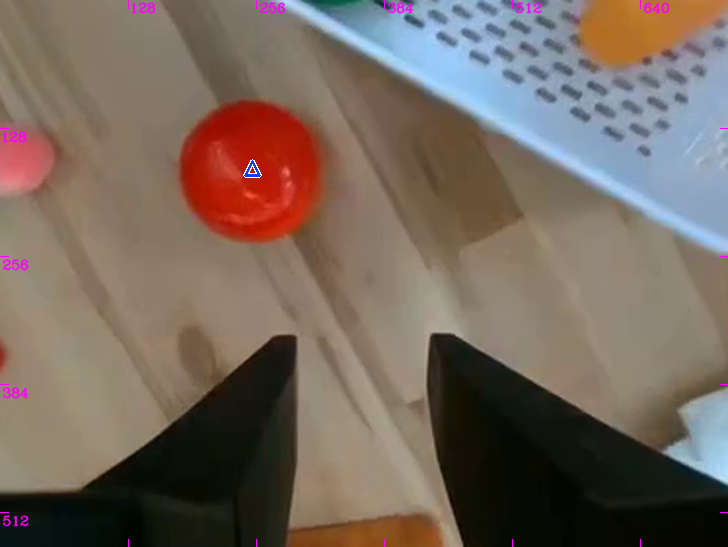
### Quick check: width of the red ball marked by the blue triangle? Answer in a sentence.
The real-world width of the red ball marked by the blue triangle is close to 2 inches.

